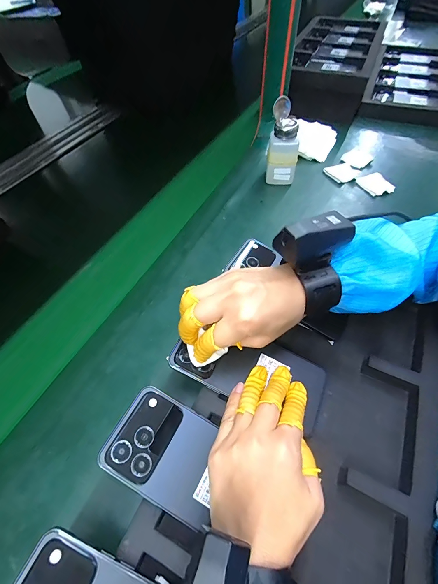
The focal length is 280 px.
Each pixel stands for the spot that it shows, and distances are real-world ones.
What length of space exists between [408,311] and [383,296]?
0.105m

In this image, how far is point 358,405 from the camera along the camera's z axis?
292 millimetres

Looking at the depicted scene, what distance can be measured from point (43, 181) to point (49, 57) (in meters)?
0.468

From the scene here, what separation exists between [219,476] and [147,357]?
0.542 feet

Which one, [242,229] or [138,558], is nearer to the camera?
[138,558]

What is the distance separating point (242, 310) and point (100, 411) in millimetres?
211

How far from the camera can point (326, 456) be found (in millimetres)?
269

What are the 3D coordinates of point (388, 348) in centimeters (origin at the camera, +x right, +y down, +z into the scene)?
(19.8, 6.6, 32.2)

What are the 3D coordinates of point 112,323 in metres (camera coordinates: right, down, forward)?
(-0.143, 0.041, 0.368)

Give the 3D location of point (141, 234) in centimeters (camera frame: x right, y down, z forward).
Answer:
(-12.8, -9.4, 45.1)

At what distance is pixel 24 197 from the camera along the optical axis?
3.579ft

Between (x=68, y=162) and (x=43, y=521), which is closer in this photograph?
(x=43, y=521)

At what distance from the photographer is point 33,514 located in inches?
10.12

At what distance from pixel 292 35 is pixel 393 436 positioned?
2.062 feet

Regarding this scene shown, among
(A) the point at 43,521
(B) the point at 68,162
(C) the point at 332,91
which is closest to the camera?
(A) the point at 43,521

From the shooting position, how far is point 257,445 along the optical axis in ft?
0.707

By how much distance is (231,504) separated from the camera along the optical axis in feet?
0.663

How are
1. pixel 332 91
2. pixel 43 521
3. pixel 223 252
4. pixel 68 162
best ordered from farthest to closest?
pixel 68 162, pixel 332 91, pixel 223 252, pixel 43 521

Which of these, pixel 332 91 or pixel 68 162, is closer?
pixel 332 91

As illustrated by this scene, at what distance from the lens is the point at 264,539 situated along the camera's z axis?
0.617 feet

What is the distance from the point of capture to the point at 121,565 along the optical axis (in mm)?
209

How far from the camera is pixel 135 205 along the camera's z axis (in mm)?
1238

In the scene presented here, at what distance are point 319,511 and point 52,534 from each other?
0.201m
